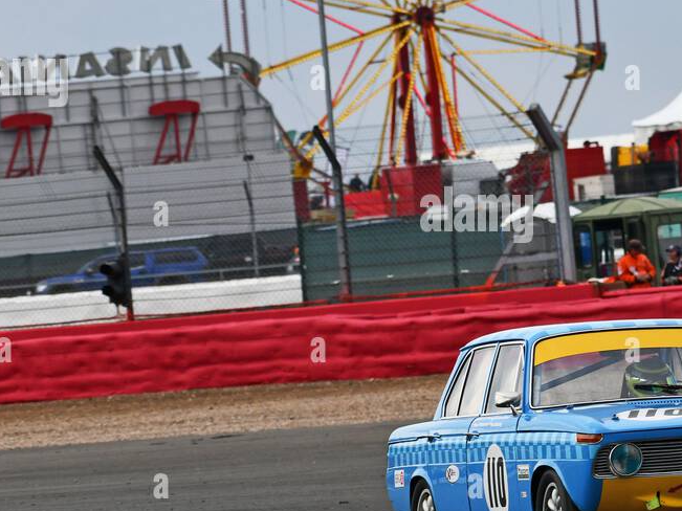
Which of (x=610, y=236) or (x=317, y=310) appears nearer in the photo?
(x=317, y=310)

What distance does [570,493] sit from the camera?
8.62m

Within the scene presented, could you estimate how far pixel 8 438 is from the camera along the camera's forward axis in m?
20.3

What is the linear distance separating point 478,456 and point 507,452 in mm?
285

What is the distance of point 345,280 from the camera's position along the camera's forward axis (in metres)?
24.4

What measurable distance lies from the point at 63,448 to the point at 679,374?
10735mm

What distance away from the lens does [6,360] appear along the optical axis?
72.5ft

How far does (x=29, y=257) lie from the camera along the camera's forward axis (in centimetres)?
3884

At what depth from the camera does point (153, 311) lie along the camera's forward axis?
3116cm

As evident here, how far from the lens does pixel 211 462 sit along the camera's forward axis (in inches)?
666

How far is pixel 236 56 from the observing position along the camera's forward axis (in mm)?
60829

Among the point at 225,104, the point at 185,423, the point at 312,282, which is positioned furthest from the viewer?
the point at 225,104

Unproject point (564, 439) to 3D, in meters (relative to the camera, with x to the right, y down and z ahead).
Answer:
(0.95, 0.78, 8.70)

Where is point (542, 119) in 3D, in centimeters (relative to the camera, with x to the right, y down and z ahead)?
(229, -155, 2328)

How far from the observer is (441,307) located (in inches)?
947

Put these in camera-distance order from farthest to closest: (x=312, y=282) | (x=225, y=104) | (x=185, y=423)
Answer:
(x=225, y=104), (x=312, y=282), (x=185, y=423)

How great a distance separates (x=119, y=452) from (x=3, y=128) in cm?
4222

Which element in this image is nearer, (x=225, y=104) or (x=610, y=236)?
(x=610, y=236)

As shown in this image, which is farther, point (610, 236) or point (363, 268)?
point (610, 236)

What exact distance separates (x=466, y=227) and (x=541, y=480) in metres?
19.5

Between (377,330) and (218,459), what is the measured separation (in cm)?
499

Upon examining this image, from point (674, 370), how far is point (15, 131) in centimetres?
5155

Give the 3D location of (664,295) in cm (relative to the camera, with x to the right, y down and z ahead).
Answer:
(339, 42, 2137)
